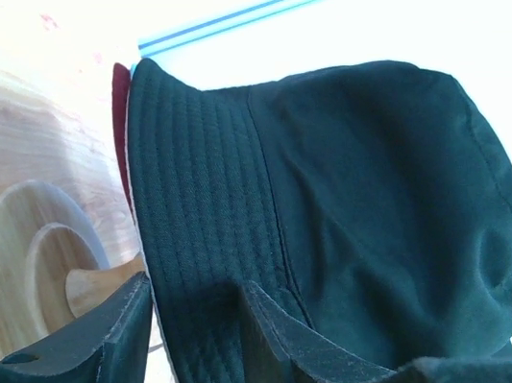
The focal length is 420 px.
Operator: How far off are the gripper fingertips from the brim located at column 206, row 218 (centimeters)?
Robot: 2.5
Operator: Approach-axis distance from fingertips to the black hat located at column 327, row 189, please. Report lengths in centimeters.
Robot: 4.9
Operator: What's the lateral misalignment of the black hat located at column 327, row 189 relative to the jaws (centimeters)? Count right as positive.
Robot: 5.6
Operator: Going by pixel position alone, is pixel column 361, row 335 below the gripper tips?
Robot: yes
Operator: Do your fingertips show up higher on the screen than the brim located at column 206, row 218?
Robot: no
